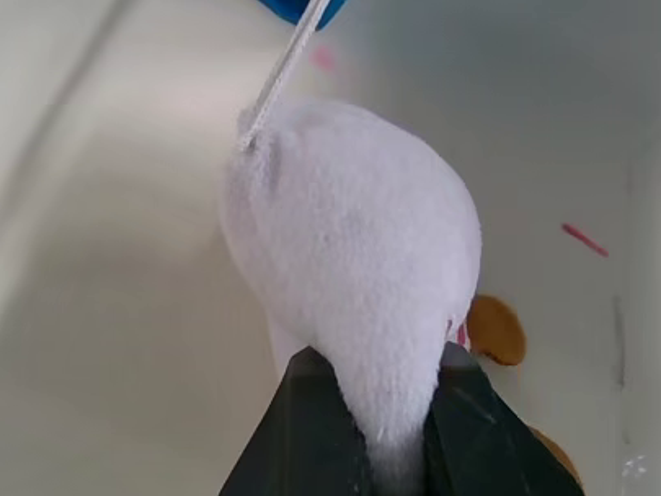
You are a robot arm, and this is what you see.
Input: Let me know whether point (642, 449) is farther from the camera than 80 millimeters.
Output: Yes.
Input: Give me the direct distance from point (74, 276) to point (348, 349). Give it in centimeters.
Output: Approx. 6.9 centimeters.
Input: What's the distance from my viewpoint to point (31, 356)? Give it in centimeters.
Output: Approx. 11.0 centimeters.
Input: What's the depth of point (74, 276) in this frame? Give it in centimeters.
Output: Approx. 11.9 centimeters.
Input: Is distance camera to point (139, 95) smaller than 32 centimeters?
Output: Yes.
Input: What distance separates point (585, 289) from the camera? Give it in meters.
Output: Approx. 0.175 meters.
